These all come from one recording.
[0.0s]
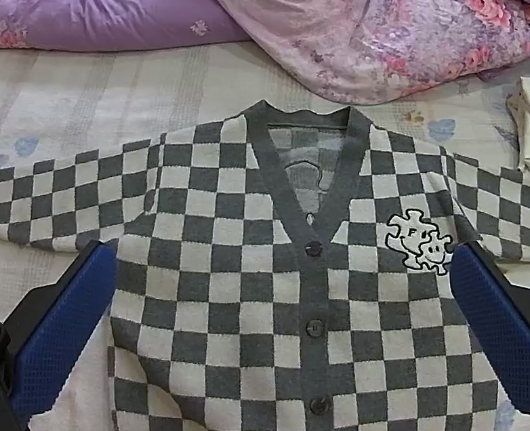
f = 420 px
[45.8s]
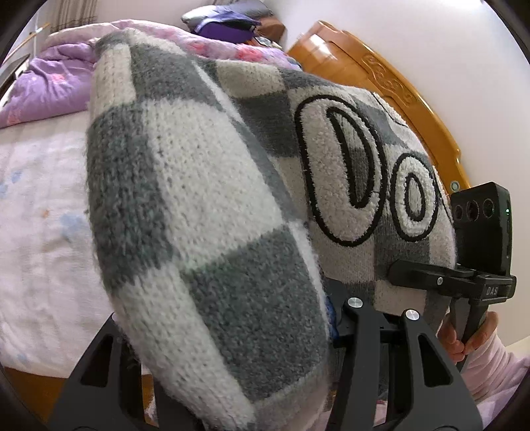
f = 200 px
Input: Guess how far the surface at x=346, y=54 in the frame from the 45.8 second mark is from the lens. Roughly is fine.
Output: 1.07 metres
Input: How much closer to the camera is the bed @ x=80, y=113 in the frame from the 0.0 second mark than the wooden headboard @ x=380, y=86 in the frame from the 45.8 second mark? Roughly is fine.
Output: 0.15 metres
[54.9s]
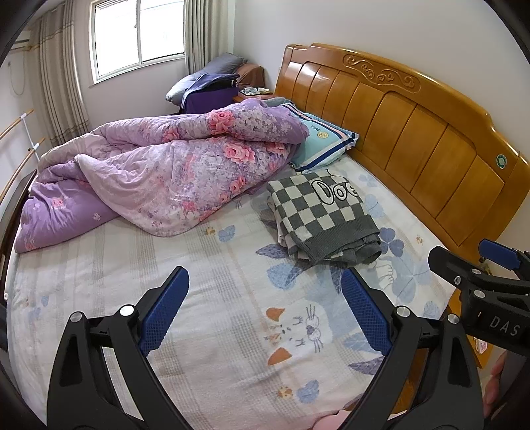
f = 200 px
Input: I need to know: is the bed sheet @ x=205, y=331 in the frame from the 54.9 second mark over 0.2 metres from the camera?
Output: yes
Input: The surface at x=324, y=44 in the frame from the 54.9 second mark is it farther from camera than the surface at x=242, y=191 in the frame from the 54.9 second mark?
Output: yes
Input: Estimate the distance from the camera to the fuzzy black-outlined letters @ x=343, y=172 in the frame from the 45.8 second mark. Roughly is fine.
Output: 0.10 metres
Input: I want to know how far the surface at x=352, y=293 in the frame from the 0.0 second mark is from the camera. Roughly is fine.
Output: 0.61 metres
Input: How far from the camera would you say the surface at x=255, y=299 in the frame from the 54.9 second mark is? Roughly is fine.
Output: 0.54 metres
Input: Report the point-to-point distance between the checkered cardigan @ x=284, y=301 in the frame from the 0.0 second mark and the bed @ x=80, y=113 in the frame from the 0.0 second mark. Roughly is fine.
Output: 0.56 metres
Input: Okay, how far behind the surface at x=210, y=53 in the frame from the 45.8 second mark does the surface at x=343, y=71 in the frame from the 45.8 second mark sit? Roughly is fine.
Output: 0.41 metres
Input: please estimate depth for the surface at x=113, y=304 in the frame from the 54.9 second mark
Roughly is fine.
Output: 0.48 metres
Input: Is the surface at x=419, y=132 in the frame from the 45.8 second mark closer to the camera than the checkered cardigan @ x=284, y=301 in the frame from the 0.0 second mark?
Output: no
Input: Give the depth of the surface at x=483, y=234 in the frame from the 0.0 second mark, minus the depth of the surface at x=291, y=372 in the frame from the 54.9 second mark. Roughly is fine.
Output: 0.25 metres
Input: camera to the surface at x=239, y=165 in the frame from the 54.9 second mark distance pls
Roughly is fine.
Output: 0.75 metres
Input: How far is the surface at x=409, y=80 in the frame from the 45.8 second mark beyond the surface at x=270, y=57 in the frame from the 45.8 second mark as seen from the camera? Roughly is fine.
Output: 0.13 metres
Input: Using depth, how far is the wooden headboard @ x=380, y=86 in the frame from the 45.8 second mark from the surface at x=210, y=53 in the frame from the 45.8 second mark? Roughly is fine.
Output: 1.02 metres
